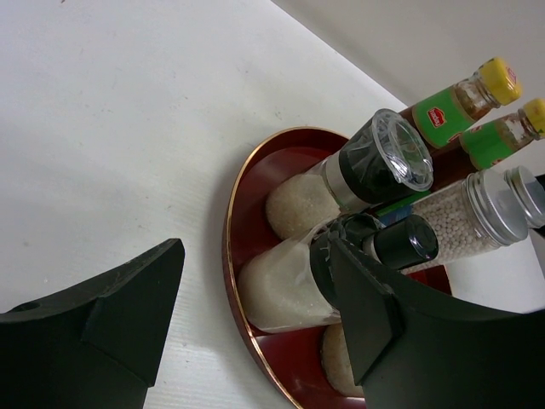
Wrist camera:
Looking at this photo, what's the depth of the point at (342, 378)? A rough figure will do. Approximately 27 cm
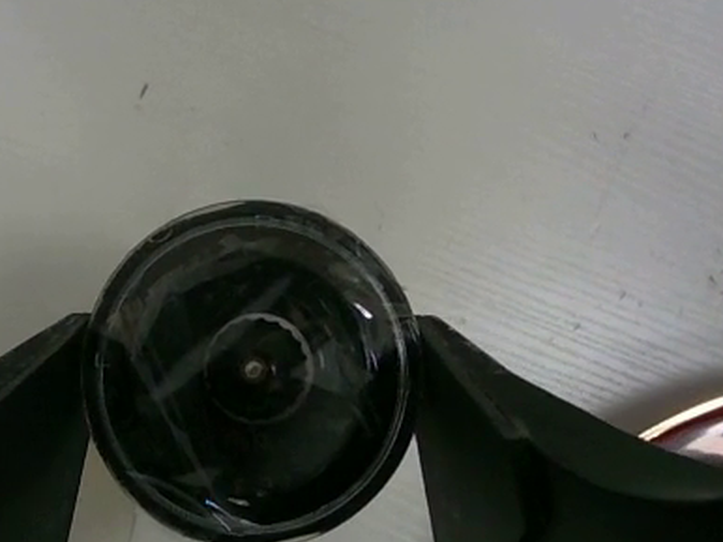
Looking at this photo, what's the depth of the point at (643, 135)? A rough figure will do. Approximately 28 cm
